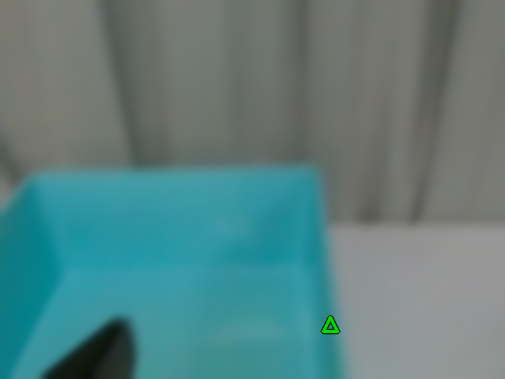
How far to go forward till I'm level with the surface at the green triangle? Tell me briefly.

17.2 centimeters from the fingertips.

